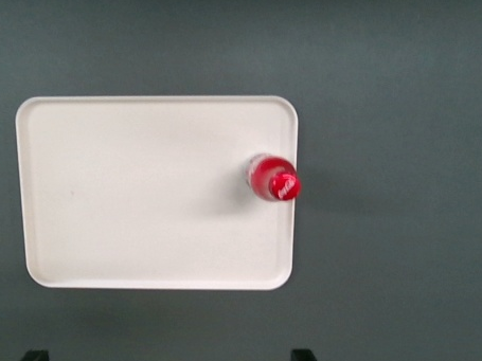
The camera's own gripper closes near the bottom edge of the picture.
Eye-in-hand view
**Question:** Is the red cap positioned less than 0.1 metres from the arm's fingertips? Write 1 for yes and 0 for no.
**Answer:** 0

